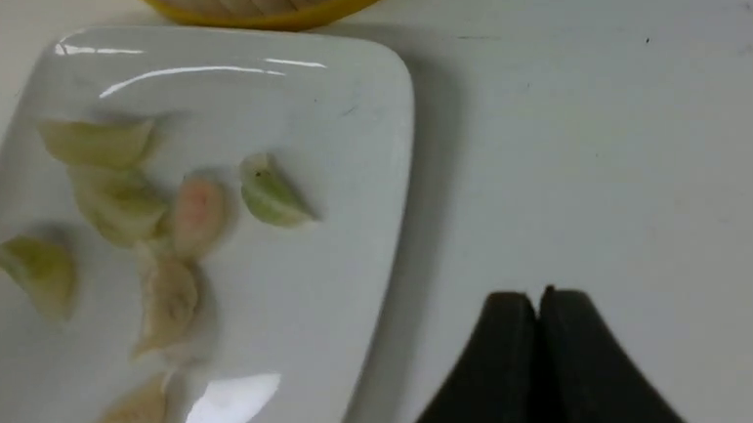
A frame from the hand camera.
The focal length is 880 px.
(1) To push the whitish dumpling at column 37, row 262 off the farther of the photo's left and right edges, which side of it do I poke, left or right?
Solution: left
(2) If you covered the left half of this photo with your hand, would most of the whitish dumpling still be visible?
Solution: no
